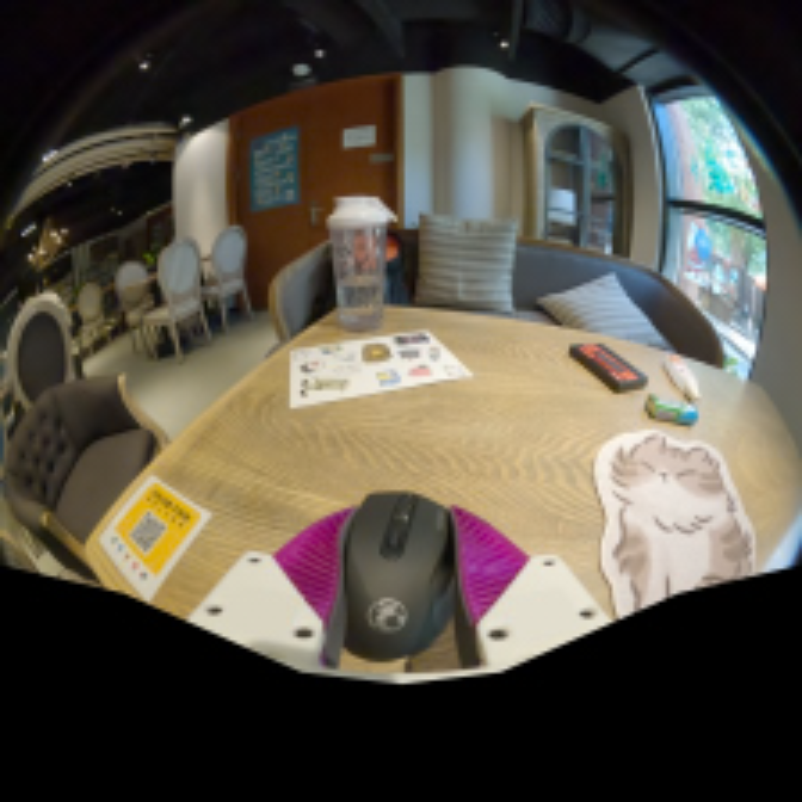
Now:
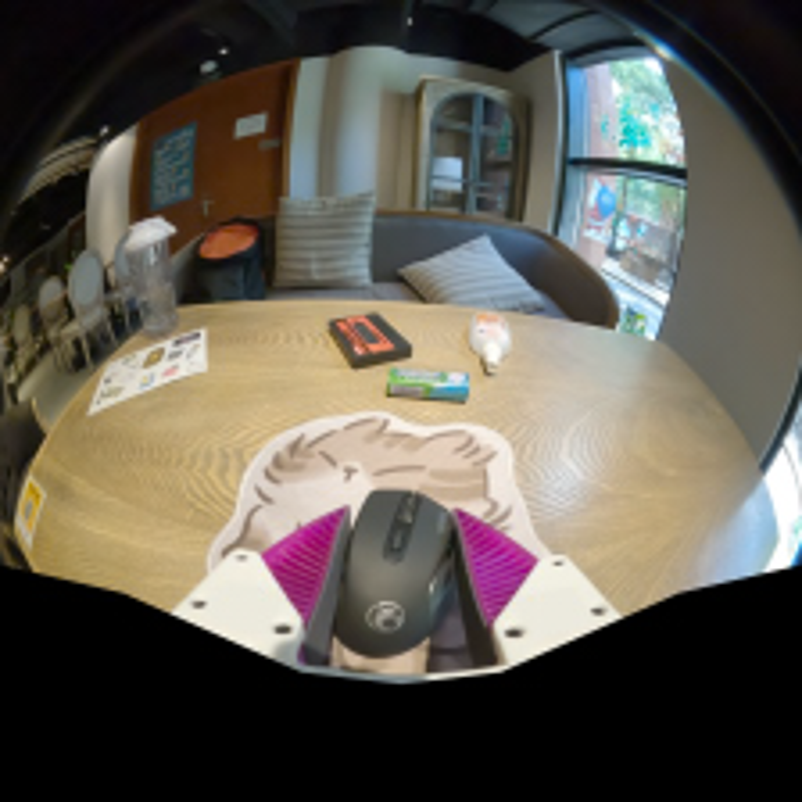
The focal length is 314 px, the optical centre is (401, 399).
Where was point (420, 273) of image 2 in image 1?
[562, 305]
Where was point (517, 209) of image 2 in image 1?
[624, 246]
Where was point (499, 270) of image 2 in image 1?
[628, 309]
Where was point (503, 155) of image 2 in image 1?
[602, 189]
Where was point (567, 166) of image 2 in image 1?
[668, 206]
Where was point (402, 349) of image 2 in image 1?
[642, 379]
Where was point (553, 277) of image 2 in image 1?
[669, 319]
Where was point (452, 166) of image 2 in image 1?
[566, 198]
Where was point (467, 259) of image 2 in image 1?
[601, 295]
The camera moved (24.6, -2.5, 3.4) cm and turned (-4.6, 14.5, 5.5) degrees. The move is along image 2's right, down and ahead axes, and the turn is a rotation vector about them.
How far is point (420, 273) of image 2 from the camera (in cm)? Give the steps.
In image 1: (562, 305)
Lens distortion: too large to triangulate
Estimated depth ≈ 122.0 cm
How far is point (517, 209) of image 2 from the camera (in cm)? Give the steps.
In image 1: (624, 246)
Lens distortion: too large to triangulate
Estimated depth ≈ 202.2 cm
